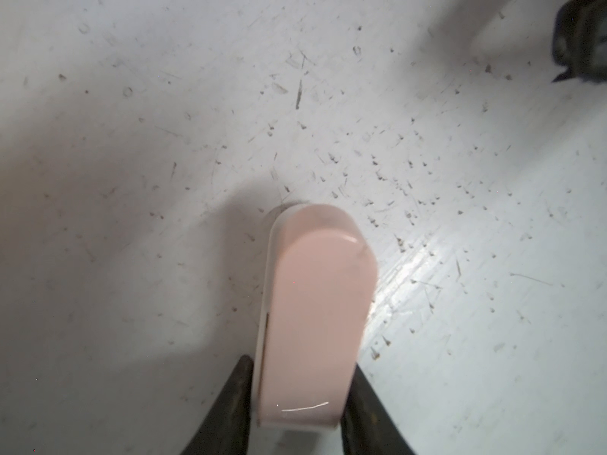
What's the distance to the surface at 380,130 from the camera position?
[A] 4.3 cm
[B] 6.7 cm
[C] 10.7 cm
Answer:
C
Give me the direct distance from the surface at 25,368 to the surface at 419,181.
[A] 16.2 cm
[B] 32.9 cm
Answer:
A
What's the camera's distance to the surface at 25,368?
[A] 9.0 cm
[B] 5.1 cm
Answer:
A
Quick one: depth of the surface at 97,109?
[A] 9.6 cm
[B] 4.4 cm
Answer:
A
